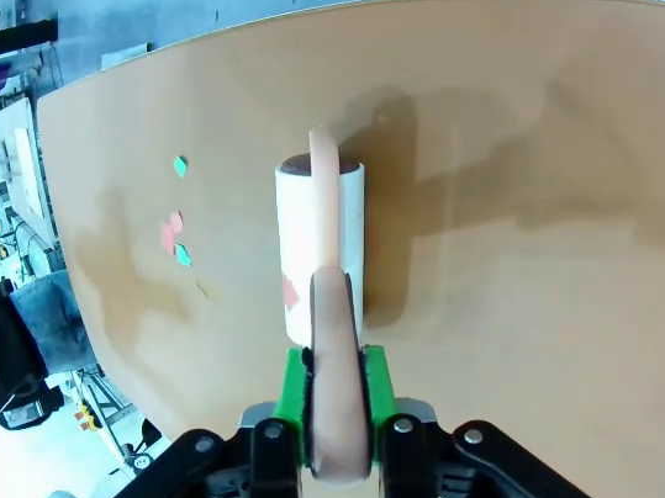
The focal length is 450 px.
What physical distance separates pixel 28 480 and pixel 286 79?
372.8 cm

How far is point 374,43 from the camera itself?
20.6 centimetres

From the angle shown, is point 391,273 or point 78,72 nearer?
point 391,273

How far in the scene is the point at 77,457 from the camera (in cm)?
281.2

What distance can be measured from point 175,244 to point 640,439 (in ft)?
1.307

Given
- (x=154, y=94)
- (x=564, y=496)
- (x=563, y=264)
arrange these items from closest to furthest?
1. (x=564, y=496)
2. (x=563, y=264)
3. (x=154, y=94)

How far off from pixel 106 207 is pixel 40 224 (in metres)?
1.451

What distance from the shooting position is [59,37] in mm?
3025

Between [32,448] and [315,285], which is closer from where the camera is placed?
[315,285]

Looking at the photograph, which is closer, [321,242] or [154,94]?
[321,242]

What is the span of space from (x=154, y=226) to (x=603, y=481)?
43.7 cm

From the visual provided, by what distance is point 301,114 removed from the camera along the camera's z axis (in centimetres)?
25.4

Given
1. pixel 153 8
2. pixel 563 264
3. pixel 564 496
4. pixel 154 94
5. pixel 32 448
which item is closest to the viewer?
pixel 564 496

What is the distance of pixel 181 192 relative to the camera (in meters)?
0.379

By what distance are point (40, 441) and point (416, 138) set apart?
384.1cm

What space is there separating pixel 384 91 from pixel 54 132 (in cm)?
63.3

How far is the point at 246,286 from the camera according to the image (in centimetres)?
35.1

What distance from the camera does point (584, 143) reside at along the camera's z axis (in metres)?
0.155

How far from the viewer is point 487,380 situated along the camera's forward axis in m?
0.220

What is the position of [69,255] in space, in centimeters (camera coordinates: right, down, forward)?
(-50.4, 0.7, 76.2)

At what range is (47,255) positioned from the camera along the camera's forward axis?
5.100 feet

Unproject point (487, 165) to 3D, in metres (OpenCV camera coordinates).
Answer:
(0.068, -0.037, 0.188)

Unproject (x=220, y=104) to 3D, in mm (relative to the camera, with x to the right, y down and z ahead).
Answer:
(-80, -104, 303)
